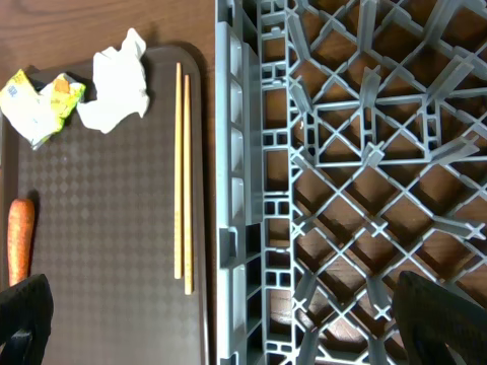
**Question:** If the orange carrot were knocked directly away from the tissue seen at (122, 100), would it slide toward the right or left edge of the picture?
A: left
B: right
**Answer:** A

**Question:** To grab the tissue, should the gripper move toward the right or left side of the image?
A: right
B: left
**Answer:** B

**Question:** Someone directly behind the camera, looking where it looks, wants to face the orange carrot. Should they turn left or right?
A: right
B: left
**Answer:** B

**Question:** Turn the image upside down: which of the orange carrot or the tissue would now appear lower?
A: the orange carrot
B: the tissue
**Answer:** B

